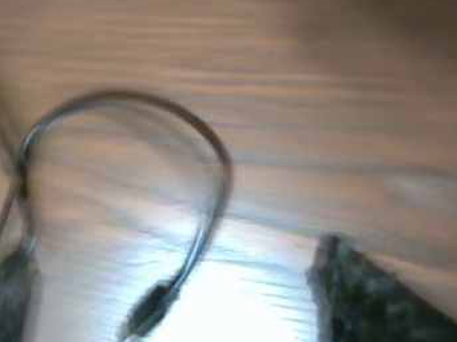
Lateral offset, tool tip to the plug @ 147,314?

left by 1.0cm

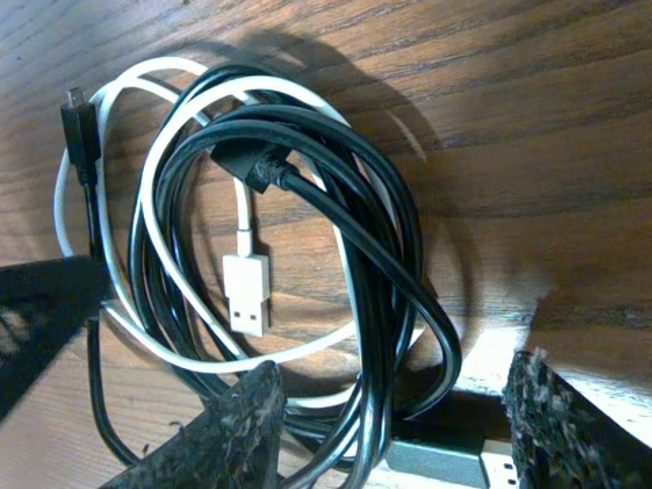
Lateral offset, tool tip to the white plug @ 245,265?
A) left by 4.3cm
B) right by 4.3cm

A) left by 4.3cm

